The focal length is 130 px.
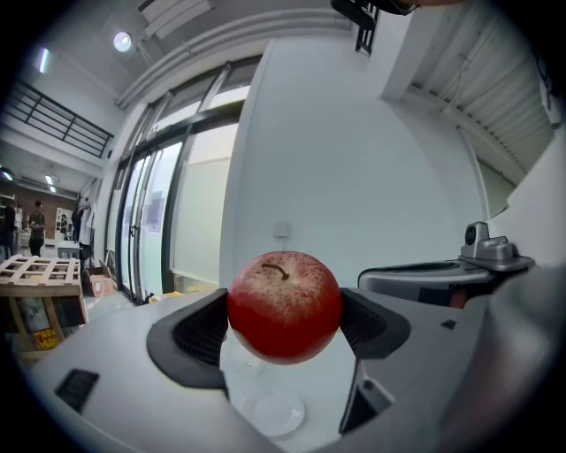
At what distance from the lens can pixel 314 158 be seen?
0.741 metres

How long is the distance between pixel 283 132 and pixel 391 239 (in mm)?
942

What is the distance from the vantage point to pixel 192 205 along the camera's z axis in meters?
1.209

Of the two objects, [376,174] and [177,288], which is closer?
[376,174]

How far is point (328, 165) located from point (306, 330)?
819mm

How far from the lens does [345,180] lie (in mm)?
702

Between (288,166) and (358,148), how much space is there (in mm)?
464

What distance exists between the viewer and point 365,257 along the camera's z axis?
63.4cm

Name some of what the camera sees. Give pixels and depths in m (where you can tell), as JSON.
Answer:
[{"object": "apple", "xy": [285, 306], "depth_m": 0.058}, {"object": "plate", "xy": [277, 413]}]

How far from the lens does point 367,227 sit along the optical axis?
2.155 feet

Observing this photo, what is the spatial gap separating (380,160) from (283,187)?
64.0cm

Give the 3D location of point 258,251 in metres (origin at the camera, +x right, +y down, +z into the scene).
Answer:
(-0.143, 0.143, 0.721)

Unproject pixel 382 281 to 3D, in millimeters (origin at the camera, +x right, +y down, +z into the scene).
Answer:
(78, 44, 88)

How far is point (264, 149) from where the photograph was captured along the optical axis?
2.600 feet

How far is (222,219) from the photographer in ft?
2.454

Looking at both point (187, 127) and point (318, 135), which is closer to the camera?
point (318, 135)

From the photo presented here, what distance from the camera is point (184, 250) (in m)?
1.171

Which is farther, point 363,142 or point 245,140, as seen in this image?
point 245,140
